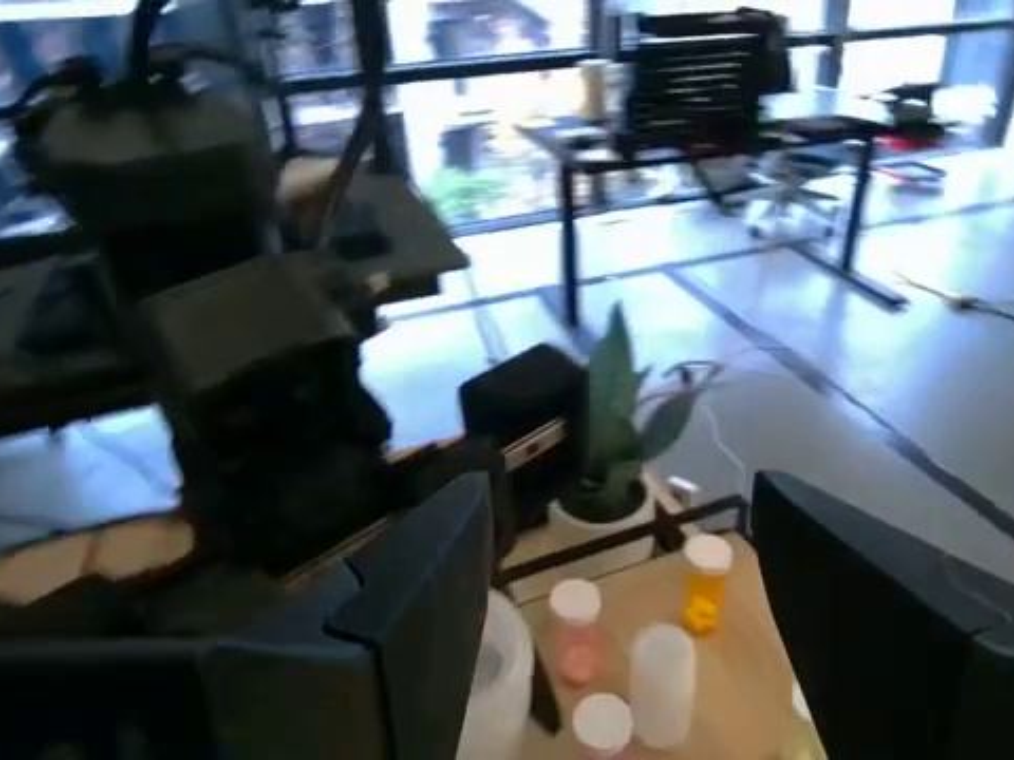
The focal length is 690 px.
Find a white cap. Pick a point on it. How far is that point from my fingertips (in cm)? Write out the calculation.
Where the fingertips would meet: at (635, 498), depth: about 10.9 cm
White cap: at (601, 718), depth: about 30.3 cm
Forward = object depth - fingertip depth = 30.3 - 10.9 = 19.4 cm
Right of the fingertips: about 0.4 cm
Down from the fingertips: about 13.2 cm
Distance = sqrt(forward^2 + right^2 + down^2) = sqrt(19.4^2 + 0.4^2 + 13.2^2) = 23.5 cm
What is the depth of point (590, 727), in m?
0.300
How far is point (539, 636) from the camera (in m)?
0.417
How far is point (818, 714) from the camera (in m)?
0.085
